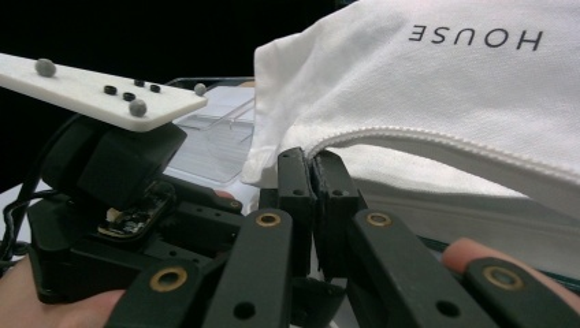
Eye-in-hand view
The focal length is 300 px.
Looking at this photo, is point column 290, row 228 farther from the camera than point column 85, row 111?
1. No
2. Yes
1
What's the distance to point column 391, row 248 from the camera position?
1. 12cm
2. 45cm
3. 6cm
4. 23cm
3
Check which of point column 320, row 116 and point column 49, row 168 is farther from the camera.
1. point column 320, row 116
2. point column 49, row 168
1
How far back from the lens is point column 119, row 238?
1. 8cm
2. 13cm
2
